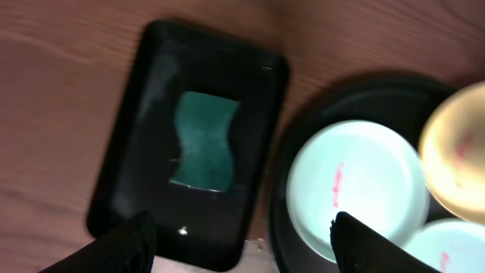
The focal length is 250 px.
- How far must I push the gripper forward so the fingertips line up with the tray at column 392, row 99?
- approx. 0.261 meters
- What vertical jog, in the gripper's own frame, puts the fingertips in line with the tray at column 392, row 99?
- down by 0.032 meters
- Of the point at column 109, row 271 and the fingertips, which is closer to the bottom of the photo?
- the point at column 109, row 271
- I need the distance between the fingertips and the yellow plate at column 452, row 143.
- approx. 0.369 meters
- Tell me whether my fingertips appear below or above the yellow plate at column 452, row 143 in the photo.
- below
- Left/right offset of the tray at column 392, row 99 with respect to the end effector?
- right by 0.209 meters
